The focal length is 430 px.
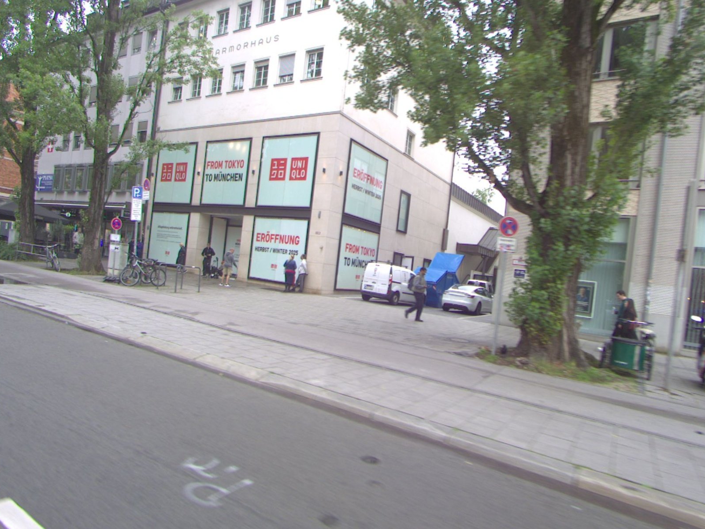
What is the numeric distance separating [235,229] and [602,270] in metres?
20.4

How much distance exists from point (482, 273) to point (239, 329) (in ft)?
101

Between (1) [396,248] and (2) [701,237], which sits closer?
(2) [701,237]

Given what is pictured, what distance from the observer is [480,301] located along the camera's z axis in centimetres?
2124

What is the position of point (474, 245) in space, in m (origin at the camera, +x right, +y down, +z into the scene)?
(9.94, -1.50, 35.12)

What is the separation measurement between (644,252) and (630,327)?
3969 millimetres

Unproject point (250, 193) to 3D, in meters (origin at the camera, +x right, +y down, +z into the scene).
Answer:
(-5.47, -3.67, 23.87)

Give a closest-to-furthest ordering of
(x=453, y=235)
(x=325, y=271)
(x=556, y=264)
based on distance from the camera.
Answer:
(x=556, y=264), (x=325, y=271), (x=453, y=235)

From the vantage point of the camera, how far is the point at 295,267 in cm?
2043

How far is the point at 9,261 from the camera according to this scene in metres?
20.7

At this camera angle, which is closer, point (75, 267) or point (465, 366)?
point (465, 366)

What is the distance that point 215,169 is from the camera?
25.5 metres

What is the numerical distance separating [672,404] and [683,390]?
111 cm

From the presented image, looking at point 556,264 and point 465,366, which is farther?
point 556,264

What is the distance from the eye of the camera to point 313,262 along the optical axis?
21213 mm

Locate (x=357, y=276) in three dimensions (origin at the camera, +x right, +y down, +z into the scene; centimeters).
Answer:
(28, 61, 2335)

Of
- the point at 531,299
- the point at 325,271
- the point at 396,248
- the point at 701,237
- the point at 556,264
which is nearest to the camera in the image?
the point at 556,264

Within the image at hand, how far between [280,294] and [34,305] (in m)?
9.98

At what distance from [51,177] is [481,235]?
37.0m

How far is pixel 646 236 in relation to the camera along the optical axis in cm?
1386

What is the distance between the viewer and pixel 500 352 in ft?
30.9

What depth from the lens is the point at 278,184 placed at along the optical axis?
22.7 meters

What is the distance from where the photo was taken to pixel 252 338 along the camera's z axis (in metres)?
8.37
